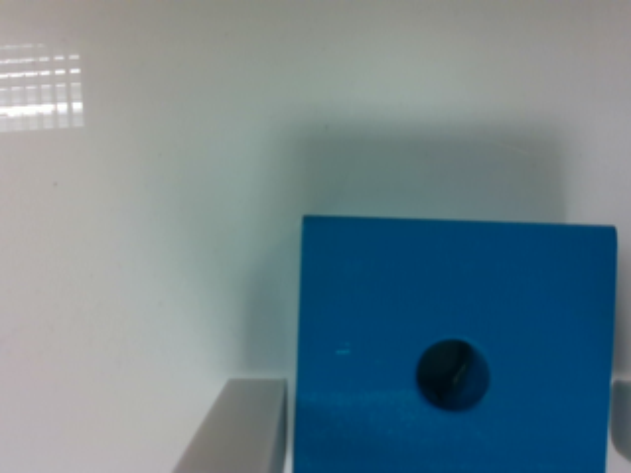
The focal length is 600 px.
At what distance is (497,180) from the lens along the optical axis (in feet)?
0.548

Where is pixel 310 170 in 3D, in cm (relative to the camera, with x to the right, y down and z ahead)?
(-0.2, -1.8, 16.6)

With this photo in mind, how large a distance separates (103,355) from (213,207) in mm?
52

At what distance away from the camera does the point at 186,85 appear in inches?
6.50

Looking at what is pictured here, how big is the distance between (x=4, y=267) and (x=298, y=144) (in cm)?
8.7

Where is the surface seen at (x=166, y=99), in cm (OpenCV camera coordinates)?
(-4.1, -3.7, 16.5)

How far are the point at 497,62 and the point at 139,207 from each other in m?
0.106

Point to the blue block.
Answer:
(454, 345)

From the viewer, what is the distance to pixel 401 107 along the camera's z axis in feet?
0.543

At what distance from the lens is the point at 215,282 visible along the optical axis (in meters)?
0.169

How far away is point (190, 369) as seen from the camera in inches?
6.68

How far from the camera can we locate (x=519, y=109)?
16.6 centimetres

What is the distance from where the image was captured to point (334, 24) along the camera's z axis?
0.164 m

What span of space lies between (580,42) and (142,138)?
122 millimetres

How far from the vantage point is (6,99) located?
6.48 inches
